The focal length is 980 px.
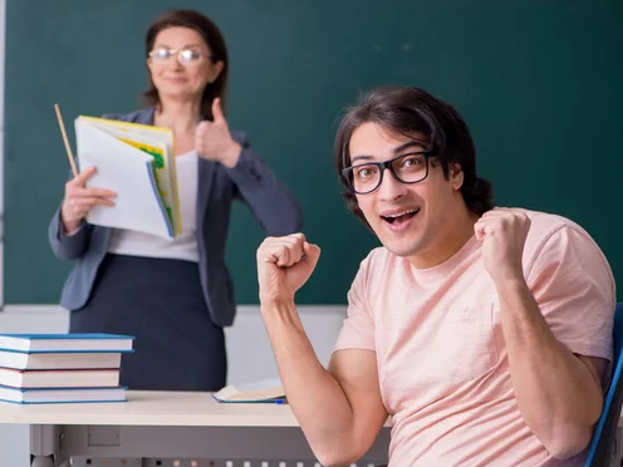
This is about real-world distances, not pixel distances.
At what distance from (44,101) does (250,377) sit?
1.40 metres

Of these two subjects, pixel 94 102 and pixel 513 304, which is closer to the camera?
pixel 513 304

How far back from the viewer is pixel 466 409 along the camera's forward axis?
1.66 metres

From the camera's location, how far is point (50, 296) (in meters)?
3.95

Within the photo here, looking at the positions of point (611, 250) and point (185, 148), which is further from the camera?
point (611, 250)

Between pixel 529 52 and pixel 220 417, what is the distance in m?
2.55

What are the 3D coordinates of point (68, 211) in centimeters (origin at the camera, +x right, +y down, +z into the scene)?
(-69, -6, 276)

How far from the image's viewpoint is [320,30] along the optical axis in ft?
13.1

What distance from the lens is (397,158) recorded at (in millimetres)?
1751

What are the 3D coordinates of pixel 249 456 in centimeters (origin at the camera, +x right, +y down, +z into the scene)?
(-14, 51, 223)

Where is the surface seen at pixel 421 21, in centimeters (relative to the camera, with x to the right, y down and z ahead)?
(45, -87, 401)

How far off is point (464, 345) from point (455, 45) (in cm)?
256

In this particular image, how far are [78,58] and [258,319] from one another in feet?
4.25

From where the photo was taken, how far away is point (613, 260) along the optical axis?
13.1 ft

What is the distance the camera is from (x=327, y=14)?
13.2 feet

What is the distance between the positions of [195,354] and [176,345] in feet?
0.20

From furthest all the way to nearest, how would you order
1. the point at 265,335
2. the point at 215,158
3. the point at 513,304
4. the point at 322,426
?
the point at 265,335 → the point at 215,158 → the point at 322,426 → the point at 513,304

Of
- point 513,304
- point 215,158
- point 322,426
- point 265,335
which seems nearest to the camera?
point 513,304

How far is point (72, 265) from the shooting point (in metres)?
3.98

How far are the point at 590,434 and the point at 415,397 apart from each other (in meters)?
0.33

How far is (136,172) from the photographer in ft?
8.63

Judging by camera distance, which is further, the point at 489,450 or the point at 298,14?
the point at 298,14

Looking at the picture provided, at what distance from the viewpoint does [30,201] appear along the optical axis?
13.0ft
